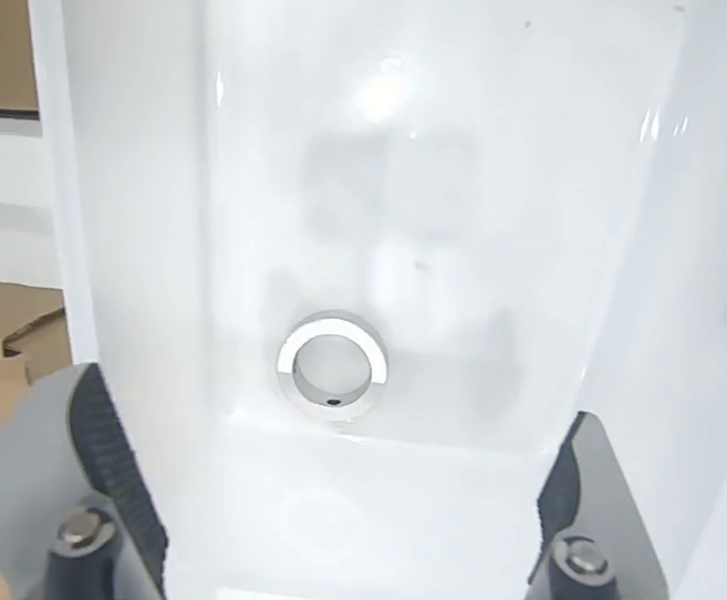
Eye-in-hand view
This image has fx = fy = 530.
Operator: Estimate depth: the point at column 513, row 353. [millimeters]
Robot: 243 millimeters.
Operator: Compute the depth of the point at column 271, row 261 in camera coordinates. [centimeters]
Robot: Depth: 24.0 centimeters.
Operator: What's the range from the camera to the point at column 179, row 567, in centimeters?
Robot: It's 29.0 centimeters away.
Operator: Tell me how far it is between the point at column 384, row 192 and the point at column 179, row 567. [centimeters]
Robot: It's about 24.2 centimeters.
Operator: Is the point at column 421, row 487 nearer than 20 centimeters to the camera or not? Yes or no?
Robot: No
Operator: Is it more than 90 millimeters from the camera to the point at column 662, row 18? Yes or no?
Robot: Yes
